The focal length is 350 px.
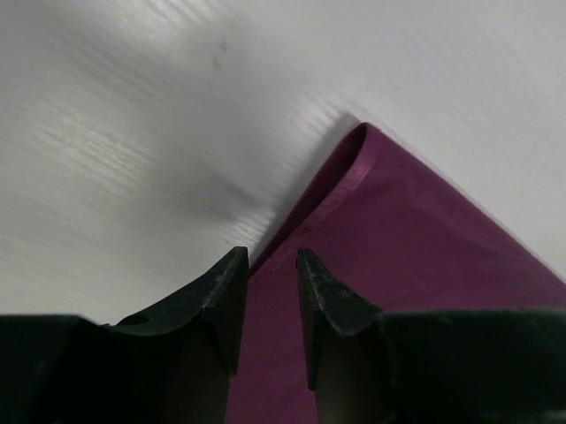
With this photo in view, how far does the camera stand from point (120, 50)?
12.9 cm

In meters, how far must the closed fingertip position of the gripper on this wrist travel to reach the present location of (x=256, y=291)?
0.044

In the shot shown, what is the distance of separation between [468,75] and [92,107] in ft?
0.545

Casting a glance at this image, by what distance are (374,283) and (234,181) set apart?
100 mm

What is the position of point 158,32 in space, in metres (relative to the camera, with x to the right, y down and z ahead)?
(-0.048, -0.069, 0.129)

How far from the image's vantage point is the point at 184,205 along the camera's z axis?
0.159 metres

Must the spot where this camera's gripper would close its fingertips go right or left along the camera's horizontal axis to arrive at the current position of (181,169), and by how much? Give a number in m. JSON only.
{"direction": "left", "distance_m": 0.040}

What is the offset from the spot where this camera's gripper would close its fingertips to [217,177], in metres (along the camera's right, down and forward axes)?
(-0.025, -0.034, 0.007)

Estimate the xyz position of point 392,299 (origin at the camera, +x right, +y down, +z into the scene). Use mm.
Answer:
(63, 49, 205)

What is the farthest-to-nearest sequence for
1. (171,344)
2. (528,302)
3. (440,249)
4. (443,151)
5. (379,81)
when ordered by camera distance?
(528,302) → (440,249) → (443,151) → (379,81) → (171,344)

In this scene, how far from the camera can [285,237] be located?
6.87 inches

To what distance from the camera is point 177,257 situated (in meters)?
0.169

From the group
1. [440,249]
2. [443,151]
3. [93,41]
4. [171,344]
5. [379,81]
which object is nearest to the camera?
[171,344]

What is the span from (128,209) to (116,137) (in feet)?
0.106

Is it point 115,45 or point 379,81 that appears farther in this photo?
point 379,81

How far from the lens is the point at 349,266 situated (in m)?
0.189

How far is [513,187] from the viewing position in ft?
0.640

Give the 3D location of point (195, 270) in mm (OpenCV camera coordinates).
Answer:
(-45, 27, 174)

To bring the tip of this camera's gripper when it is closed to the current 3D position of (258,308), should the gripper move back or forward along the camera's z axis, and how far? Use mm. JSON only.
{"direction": "forward", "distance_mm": 39}

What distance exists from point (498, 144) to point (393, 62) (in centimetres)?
7.7

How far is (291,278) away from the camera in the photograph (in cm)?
18.4

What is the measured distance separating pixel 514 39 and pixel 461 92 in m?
0.032

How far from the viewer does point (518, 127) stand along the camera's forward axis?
17.9 cm

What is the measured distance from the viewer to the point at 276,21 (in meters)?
0.136

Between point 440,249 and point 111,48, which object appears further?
point 440,249

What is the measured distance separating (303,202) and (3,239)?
0.134m
